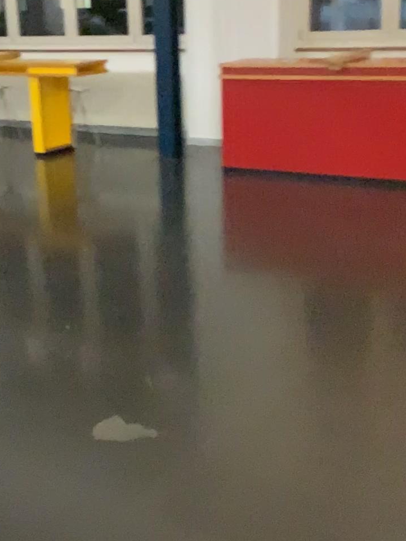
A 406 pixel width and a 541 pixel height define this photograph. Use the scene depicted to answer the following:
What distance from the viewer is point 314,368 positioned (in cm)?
361

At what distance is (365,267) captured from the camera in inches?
190

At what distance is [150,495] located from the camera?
8.87 ft

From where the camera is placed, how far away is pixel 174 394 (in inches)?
134

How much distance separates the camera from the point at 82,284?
4629 mm

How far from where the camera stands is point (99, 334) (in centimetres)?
397

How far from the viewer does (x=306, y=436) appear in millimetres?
3066

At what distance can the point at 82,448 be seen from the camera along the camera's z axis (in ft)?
9.79
